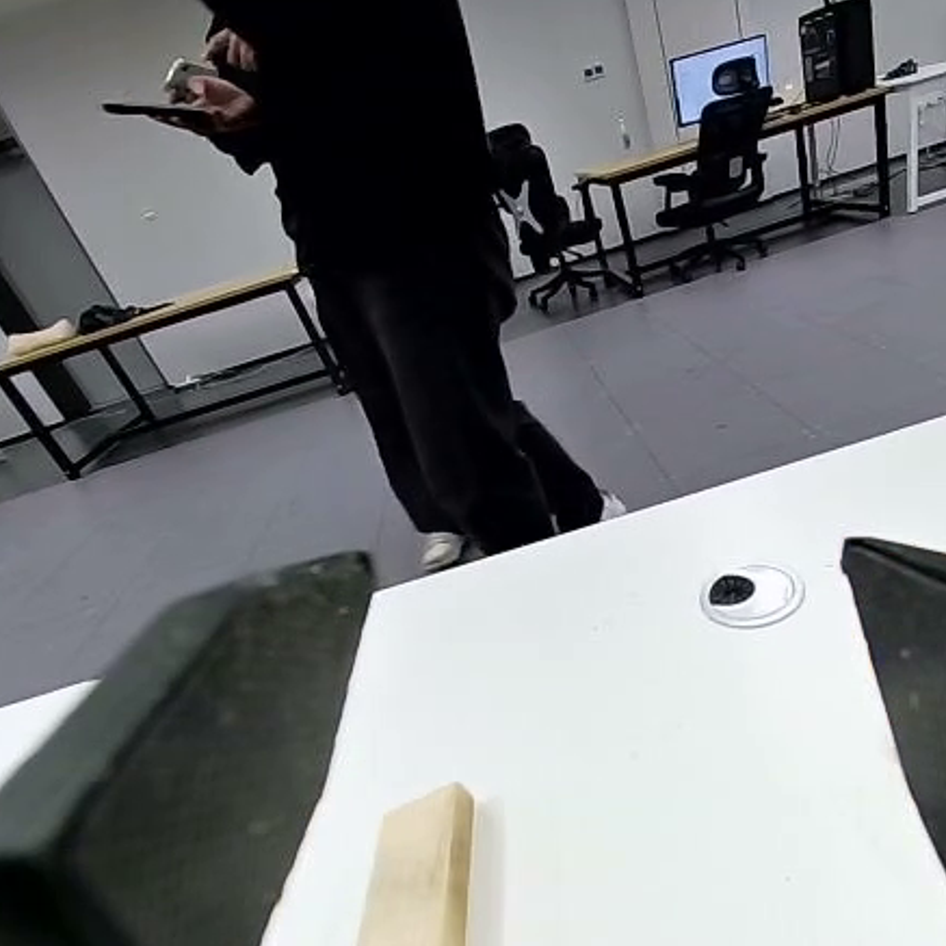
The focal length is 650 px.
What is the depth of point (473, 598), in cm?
45.8
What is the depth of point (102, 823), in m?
0.049
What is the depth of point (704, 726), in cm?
32.1
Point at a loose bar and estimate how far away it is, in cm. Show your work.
Position in the image: (412, 905)
Opposite edges: (367, 901), (467, 908)
Apparent span = sqrt((467 - 367)^2 + (908 - 901)^2) = 100 px
Actual span ≈ 4.4 cm
Distance from the camera = focal length * actual span / apparent span = 650 * 4.4 / 100 = 28.6 cm
